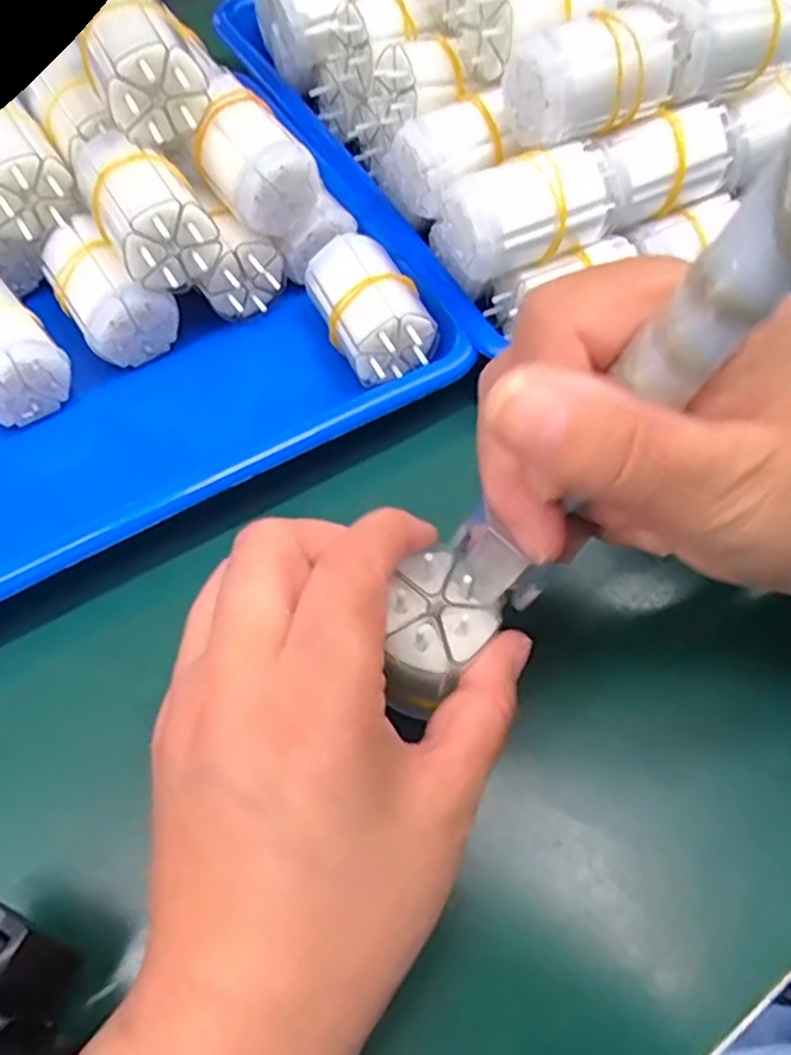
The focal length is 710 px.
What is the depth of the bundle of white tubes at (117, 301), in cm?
30.5
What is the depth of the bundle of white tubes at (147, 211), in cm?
28.5
